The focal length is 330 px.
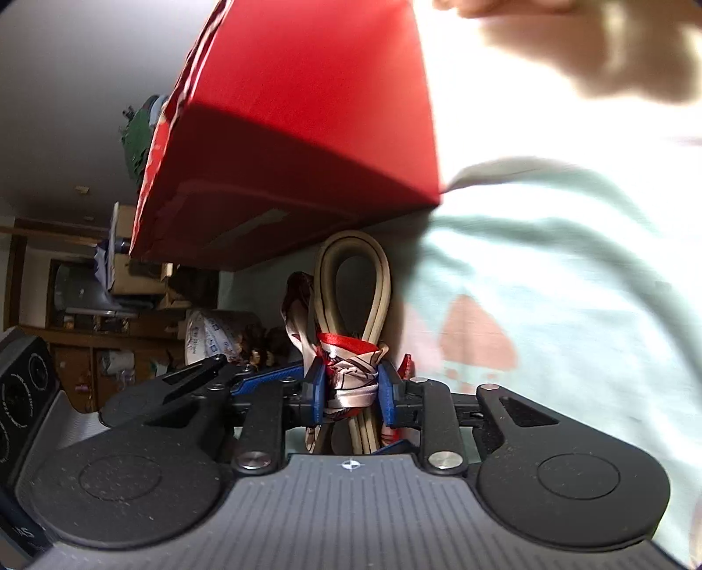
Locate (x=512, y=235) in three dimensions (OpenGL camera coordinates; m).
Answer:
(0.068, 0.022, -0.127)

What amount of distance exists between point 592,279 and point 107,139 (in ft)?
4.878

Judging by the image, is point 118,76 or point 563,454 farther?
point 118,76

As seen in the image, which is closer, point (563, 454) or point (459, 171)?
point (563, 454)

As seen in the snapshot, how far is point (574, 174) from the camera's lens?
0.345 feet

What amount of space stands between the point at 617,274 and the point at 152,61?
41.07 inches

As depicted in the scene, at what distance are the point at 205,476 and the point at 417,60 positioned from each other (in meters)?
0.217

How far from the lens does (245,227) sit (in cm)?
20.9

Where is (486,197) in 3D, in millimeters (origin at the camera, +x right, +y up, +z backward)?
(61, 41, -138)

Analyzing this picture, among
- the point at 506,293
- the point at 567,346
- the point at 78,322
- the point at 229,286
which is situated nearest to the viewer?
the point at 567,346

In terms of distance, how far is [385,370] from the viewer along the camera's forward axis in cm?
12.4

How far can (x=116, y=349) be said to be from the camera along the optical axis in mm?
2104

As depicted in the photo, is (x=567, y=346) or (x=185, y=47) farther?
(x=185, y=47)

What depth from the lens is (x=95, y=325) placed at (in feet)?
9.373

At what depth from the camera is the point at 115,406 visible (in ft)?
0.479

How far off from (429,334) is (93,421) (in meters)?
0.197

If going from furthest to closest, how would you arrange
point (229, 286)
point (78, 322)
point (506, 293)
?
point (78, 322) > point (229, 286) > point (506, 293)

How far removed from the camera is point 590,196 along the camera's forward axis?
0.328 ft

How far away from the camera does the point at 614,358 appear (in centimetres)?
8.7

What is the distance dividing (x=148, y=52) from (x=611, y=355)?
104.1cm

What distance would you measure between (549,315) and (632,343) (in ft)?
0.122

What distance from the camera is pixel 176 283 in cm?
124.4

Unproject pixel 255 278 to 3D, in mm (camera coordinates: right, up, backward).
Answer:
(-103, 7, -329)
